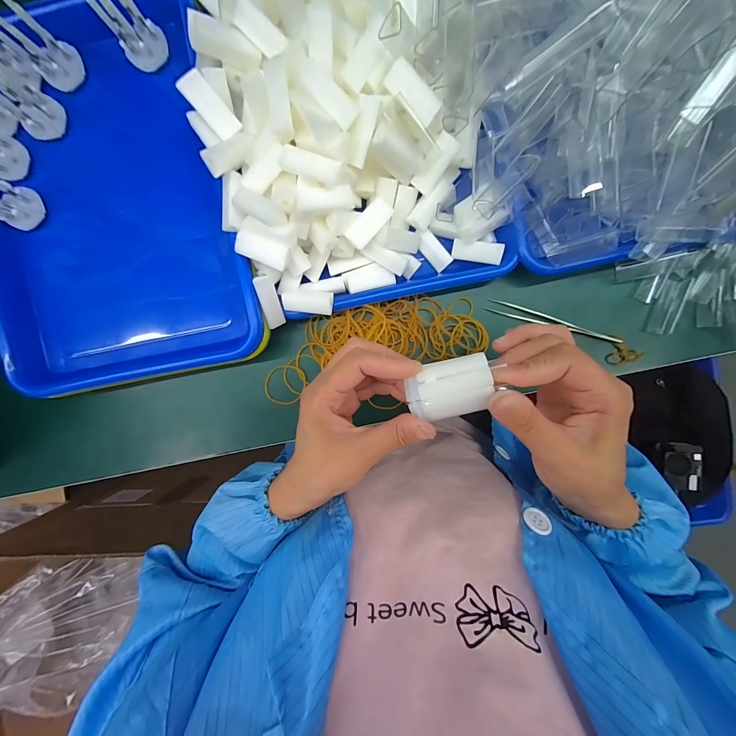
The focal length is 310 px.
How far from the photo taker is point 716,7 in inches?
7.10

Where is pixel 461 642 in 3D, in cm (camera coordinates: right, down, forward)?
(5.2, 15.2, 17.2)

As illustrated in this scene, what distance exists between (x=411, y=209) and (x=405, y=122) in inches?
2.52

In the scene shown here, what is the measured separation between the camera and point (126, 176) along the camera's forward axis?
1.096ft

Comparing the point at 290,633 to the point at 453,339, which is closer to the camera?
the point at 290,633

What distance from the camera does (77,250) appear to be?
323 mm

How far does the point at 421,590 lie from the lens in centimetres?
19.6

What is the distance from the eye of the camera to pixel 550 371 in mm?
177

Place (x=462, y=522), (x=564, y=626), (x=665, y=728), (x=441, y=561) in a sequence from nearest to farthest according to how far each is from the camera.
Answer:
(x=665, y=728) < (x=564, y=626) < (x=441, y=561) < (x=462, y=522)

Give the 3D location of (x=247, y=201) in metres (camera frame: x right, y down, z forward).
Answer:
(-0.097, -0.134, 0.250)

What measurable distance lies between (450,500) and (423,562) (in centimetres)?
5.6

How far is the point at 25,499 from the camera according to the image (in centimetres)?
60.2

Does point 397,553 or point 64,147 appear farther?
point 64,147

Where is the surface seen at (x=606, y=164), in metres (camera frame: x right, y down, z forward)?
(0.184, -0.157, 0.239)

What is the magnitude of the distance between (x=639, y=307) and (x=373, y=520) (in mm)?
330

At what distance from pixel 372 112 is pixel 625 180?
0.670 feet

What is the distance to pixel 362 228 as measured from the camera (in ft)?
0.882

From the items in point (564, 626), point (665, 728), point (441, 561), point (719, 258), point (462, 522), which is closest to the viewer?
point (665, 728)

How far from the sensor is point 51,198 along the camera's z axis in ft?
1.006

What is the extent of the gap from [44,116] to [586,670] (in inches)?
22.45

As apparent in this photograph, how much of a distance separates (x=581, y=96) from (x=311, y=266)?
242mm

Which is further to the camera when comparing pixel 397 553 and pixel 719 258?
pixel 719 258

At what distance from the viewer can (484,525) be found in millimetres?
227
